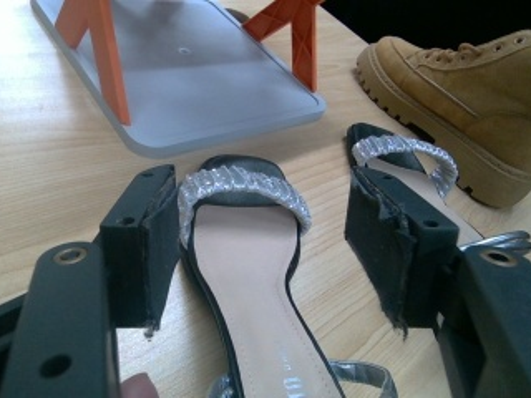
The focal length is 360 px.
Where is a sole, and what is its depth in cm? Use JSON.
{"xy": [493, 181], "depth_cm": 38.6}
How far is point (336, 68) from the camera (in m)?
0.518
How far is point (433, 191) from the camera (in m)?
0.356
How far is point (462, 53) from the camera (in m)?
0.392
